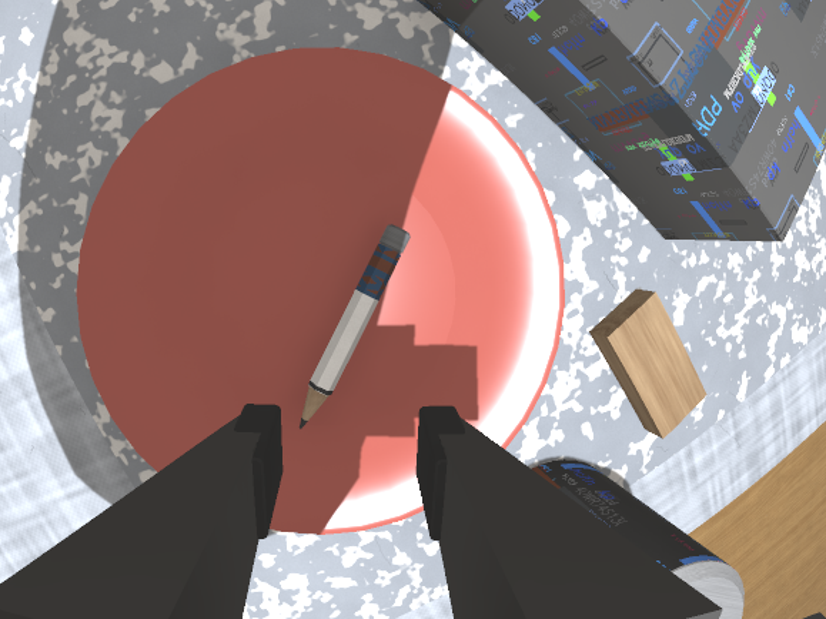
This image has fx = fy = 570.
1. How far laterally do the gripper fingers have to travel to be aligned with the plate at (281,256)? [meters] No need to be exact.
left: 0.03m
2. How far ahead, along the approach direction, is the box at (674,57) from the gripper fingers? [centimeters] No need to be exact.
4cm
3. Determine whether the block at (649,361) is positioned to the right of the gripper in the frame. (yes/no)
yes
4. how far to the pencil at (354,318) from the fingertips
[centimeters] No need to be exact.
8cm
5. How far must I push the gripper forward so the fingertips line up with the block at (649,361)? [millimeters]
94mm
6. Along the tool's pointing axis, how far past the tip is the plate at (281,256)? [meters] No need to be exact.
0.09m
